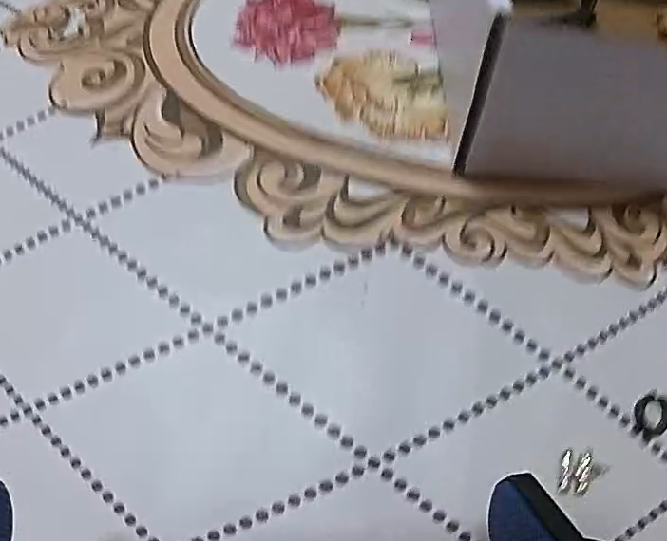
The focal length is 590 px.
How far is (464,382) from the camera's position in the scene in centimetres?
16.5

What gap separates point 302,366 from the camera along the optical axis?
0.166m

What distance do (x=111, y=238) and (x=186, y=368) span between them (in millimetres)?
53

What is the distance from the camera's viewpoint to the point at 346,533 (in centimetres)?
14.7

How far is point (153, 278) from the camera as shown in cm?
17.7

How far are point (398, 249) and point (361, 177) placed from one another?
28 millimetres

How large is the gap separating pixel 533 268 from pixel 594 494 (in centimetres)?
7.2

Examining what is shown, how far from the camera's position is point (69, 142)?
20.0cm

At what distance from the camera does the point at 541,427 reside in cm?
15.9

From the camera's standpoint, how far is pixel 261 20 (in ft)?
0.740

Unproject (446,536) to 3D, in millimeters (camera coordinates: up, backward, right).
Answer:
(-72, -147, 33)

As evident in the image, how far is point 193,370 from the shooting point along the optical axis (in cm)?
16.5

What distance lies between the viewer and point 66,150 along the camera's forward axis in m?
0.198

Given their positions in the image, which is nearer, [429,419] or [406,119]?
[429,419]

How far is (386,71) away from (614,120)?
0.292 feet

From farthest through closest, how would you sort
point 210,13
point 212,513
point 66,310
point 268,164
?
point 210,13
point 268,164
point 66,310
point 212,513

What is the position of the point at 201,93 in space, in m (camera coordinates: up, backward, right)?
(0.067, -0.209, -0.048)

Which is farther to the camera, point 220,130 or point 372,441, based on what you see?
point 220,130

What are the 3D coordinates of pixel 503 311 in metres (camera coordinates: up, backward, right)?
(-0.012, -0.174, 0.052)

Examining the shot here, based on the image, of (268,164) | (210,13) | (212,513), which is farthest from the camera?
(210,13)

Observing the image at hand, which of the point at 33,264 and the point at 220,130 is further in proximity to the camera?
the point at 220,130

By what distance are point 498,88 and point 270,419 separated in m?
0.113
